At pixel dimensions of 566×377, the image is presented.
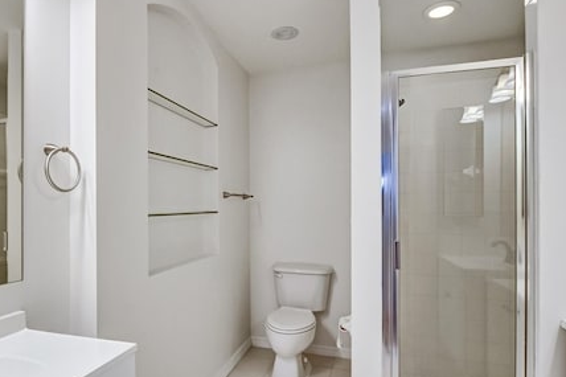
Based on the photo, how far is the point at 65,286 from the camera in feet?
4.33

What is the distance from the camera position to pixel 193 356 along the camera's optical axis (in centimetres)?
208

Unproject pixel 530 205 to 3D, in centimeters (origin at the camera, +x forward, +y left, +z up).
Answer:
(168, -103, -8)

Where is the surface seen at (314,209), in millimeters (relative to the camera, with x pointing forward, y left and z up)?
(3121, -241, -182)

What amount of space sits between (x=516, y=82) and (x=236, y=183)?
1.84 meters

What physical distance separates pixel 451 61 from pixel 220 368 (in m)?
2.77

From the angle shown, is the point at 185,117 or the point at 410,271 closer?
the point at 410,271

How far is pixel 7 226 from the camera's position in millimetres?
1155

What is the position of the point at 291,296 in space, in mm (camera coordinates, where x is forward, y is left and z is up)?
(2913, -53, -867)

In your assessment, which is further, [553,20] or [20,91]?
[553,20]

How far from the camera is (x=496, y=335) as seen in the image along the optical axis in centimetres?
184

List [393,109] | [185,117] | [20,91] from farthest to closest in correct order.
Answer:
1. [185,117]
2. [393,109]
3. [20,91]

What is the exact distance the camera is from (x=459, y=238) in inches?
75.4

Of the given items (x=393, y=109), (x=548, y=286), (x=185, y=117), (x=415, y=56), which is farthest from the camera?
(x=415, y=56)

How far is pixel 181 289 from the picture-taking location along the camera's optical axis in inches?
77.5

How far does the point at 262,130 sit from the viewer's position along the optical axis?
10.6ft

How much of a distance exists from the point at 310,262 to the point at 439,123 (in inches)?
63.2

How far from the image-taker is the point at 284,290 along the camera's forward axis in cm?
293

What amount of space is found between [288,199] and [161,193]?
1345mm

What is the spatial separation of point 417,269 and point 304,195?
4.46 feet

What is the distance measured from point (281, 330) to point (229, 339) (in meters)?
0.53

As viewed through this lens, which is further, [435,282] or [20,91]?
[435,282]

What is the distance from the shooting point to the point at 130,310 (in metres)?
1.50
